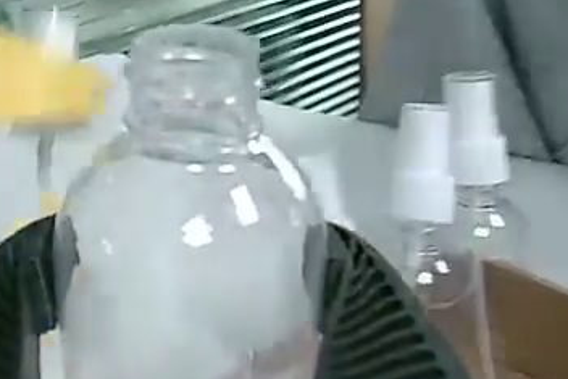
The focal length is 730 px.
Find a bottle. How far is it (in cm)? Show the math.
Location: (192, 236)
Edges: (57, 276), (321, 276)
Apparent size = 321 − 57 = 264 px
Physical size ≈ 4.5 cm
Depth = focal length × physical size ÷ apparent size = 730 × 4.5 ÷ 264 = 12.4 cm
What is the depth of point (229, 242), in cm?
11.5
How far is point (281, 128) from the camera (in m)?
0.61
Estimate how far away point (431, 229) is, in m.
0.29
